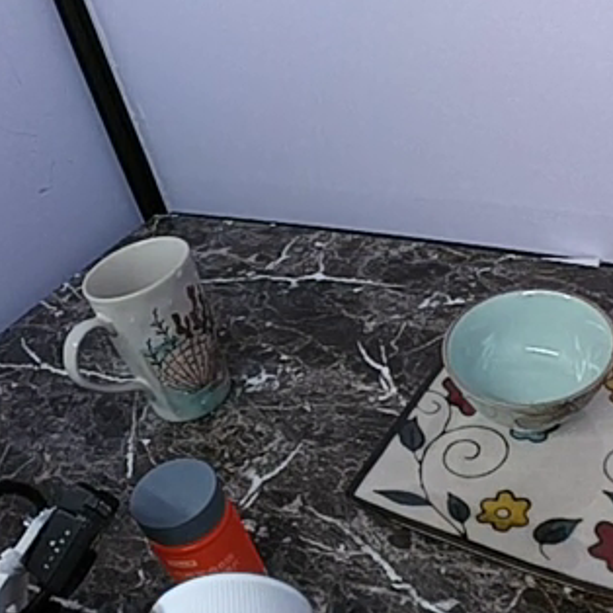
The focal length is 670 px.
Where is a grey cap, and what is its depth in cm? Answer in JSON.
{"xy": [176, 500], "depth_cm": 34.8}
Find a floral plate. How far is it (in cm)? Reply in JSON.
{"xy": [574, 500], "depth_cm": 36.6}
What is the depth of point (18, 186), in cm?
87.7
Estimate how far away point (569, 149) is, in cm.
55.3
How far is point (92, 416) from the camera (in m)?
0.619
